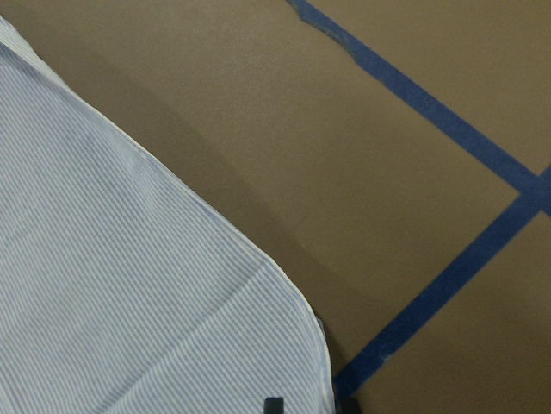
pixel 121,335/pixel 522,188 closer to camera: pixel 522,188
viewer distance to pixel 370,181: 188 mm
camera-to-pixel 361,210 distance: 186 mm
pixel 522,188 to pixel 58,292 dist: 241 mm
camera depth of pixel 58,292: 224 mm
